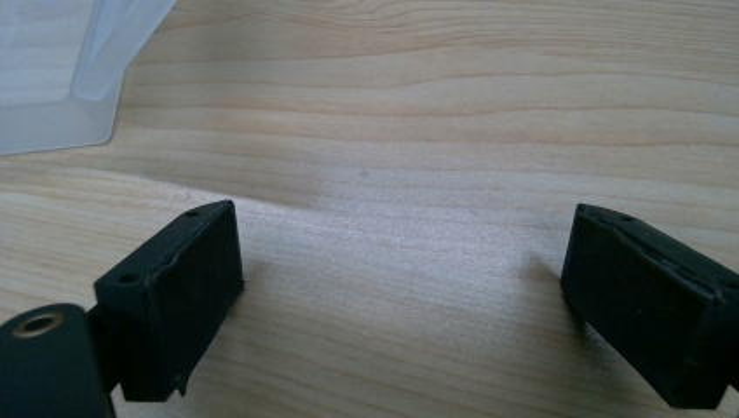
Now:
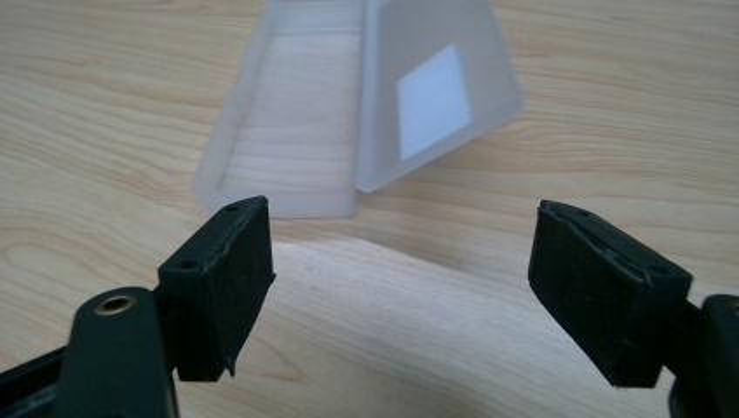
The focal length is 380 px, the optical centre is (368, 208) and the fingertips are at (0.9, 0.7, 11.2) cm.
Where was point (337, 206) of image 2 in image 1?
[79, 130]
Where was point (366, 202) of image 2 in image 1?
[130, 121]
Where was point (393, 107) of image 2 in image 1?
out of view
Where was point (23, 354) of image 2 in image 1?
out of view
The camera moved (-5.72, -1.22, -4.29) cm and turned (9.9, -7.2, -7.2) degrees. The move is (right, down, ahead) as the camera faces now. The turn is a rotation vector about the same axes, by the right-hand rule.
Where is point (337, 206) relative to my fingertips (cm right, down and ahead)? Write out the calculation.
Same point in image 1: (79, 130)
Lens distortion: small
Without the rotation = (79, 130) rotated by (-9.9, 7.2, 7.2) degrees = (161, 171)
Disparity in x = 161 - 337 = -176 px
Pixels from centre = 161 - 368 = -207 px
Depth = (focal length * move right - pixels from centre * move ahead) / disparity = (380 * (-5.72) - (-207) * (-4.29)) / (-176) = (-2173.6 - 888.03) / (-176) = -3061.63 / (-176) = 17.4 cm
Right of the camera = (x - centre x) * depth / focal length = (337 - 368) * 17.4 / 380 = -1.4 cm
Down from the camera = (y - centre y) * depth / focal length = (206 - 208) * 17.4 / 380 = -0.1 cm
From the fingertips = (right, down, depth) - fingertips = (-1.4, -0.1, 17.4) - (0.9, 0.7, 11.2) = (-2.3, -0.8, 6.2) cm
Between the fingers? no
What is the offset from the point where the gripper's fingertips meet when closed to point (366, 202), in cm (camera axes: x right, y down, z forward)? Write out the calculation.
Same point in image 1: (130, 121)
Lens distortion: small
Without the rotation = (130, 121) rotated by (-9.9, 7.2, 7.2) degrees = (205, 168)
Disparity in x = 205 - 366 = -161 px
Pixels from centre = 205 - 368 = -163 px
Depth = (focal length * move right - pixels from centre * move ahead) / disparity = (380 * (-5.72) - (-163) * (-4.29)) / (-161) = (-2173.6 - 699.27) / (-161) = -2872.87 / (-161) = 17.8 cm
Right of the camera = (x - centre x) * depth / focal length = (366 - 368) * 17.8 / 380 = -0.1 cm
Down from the camera = (y - centre y) * depth / focal length = (202 - 208) * 17.8 / 380 = -0.3 cm
From the fingertips = (right, down, depth) - fingertips = (-0.1, -0.3, 17.8) - (0.9, 0.7, 11.2) = (-1.0, -1.0, 6.6) cm
Between the fingers? no
